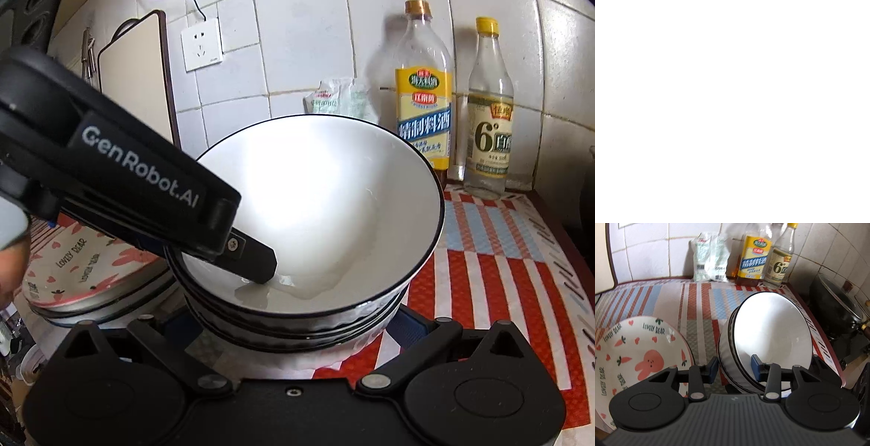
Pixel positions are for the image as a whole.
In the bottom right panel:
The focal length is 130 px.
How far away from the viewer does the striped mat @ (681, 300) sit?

About 29.6cm.

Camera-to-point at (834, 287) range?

About 39.7cm.

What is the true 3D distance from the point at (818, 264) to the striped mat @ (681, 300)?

About 55.8cm.

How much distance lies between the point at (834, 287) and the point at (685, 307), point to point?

About 56.9cm.

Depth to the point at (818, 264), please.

About 41.5cm.

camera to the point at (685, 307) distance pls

About 28.5cm.

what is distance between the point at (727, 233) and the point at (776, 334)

About 32.1cm.

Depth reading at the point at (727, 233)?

About 29.7cm.

